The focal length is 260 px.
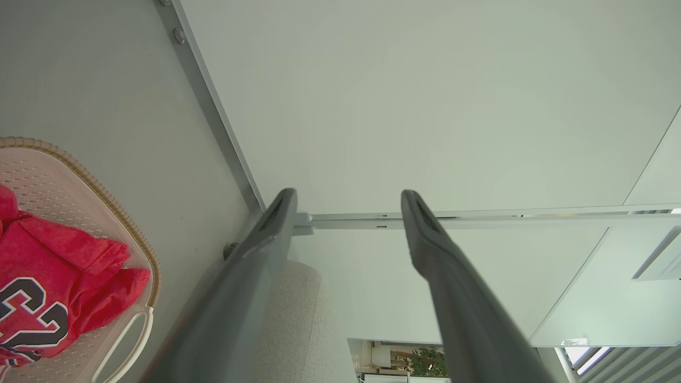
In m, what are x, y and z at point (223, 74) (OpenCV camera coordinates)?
(-0.282, -0.264, 0.623)

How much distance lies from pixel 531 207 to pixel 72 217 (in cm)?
102.2

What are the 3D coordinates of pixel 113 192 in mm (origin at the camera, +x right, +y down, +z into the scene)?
(-414, 16, 461)

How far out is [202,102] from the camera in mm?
696

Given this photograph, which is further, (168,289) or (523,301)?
(523,301)

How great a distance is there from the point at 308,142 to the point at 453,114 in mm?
374

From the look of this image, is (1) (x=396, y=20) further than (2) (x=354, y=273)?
No

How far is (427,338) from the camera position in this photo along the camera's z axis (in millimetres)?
1292

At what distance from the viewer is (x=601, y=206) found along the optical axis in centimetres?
72.9

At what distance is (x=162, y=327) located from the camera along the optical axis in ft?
1.794

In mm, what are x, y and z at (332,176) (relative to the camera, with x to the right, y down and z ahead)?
(-23, -22, 784)

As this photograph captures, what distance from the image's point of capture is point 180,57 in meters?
0.632

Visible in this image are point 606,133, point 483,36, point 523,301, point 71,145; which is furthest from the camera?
point 523,301

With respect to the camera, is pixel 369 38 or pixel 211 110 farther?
pixel 211 110

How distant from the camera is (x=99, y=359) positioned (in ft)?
1.015

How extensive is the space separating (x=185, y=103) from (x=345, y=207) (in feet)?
1.745

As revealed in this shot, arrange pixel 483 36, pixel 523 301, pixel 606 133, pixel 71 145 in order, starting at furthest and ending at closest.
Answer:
pixel 523 301 > pixel 606 133 > pixel 483 36 > pixel 71 145

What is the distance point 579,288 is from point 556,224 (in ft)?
1.286

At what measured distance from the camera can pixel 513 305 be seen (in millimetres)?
1041

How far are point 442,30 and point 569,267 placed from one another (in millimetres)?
917

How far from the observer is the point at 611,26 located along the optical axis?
0.466m

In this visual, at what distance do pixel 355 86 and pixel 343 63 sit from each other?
0.187 ft

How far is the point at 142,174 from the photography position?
20.63 inches
